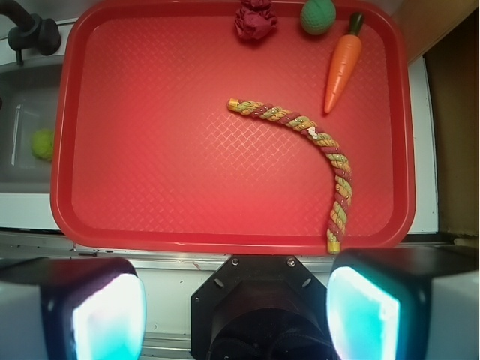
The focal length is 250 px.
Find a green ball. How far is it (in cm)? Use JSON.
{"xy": [318, 16], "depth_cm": 26.4}
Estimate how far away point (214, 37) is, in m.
0.299
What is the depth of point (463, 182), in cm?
24.2
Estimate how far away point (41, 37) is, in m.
0.280
